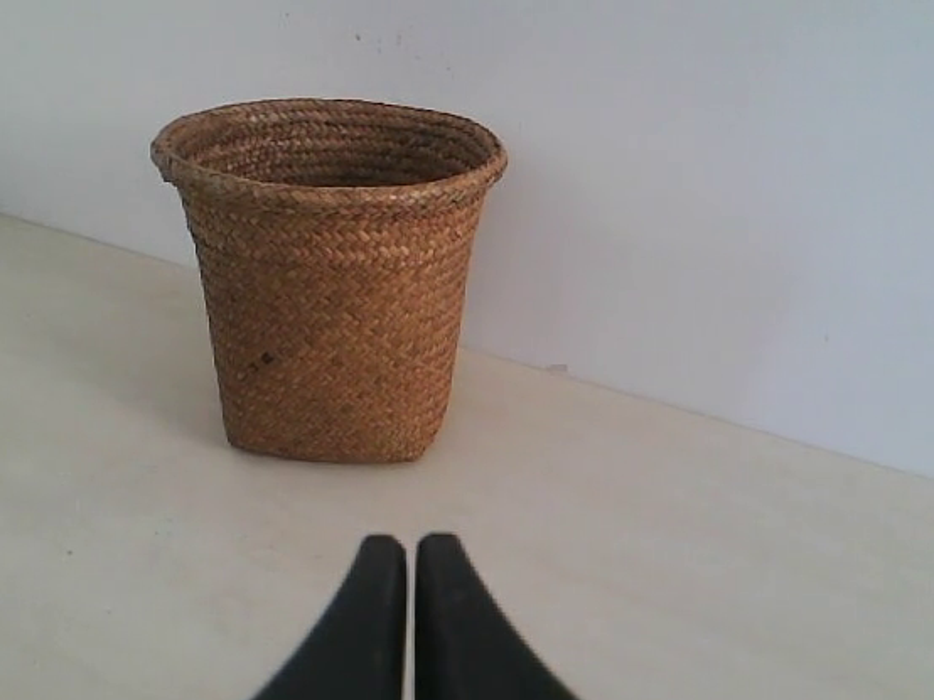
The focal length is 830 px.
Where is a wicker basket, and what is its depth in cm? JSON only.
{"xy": [332, 211], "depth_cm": 52.1}
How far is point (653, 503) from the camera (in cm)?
63.8
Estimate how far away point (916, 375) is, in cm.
63.6
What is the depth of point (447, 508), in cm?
62.7
